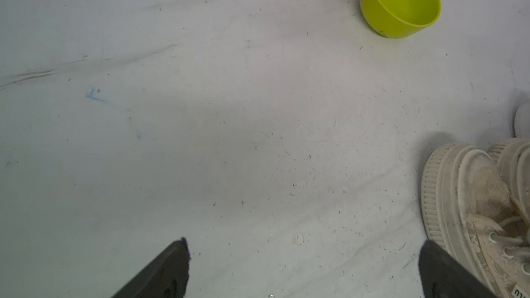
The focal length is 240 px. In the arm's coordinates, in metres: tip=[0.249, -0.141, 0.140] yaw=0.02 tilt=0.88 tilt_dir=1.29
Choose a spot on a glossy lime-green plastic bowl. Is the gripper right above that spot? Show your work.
Glossy lime-green plastic bowl: pixel (401, 7)
Where the gripper would land: (248, 230)
Gap right in the picture ≈ 0.205 m
Gap up in the picture ≈ 0.280 m
Picture right, in the arm's axes = (cos(yaw), sin(yaw)) = (cos(0.02), sin(0.02)) = (1.000, 0.020)
Picture up, in the arm's axes = (-sin(yaw), cos(yaw)) = (-0.020, 1.000)
Move = gap right * picture right + gap up * picture up = 0.205 * (1.000, 0.020) + 0.280 * (-0.020, 1.000) = (0.199, 0.284) m
Goal = tip + move = (0.249, -0.141) + (0.199, 0.284) = (0.448, 0.143) m
Distance to move = sqrt(0.199^2 + 0.284^2) = 0.347 m
Lined up (within 0.02 m)? 0.347 >= 0.02, so no
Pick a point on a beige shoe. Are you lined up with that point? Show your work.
Beige shoe: pixel (475, 219)
Where the gripper would land: (248, 230)
Gap right in the picture ≈ 0.208 m
Gap up in the picture ≈ 0.007 m
Picture right, in the arm's axes = (cos(yaw), sin(yaw)) = (cos(0.02), sin(0.02)) = (1.000, 0.020)
Picture up, in the arm's axes = (-sin(yaw), cos(yaw)) = (-0.020, 1.000)
Move = gap right * picture right + gap up * picture up = 0.208 * (1.000, 0.020) + 0.007 * (-0.020, 1.000) = (0.208, 0.011) m
Goal = tip + move = (0.249, -0.141) + (0.208, 0.011) = (0.457, -0.130) m
Distance to move = sqrt(0.208^2 + 0.011^2) = 0.208 m
Lined up (within 0.02 m)? 0.208 >= 0.02, so no
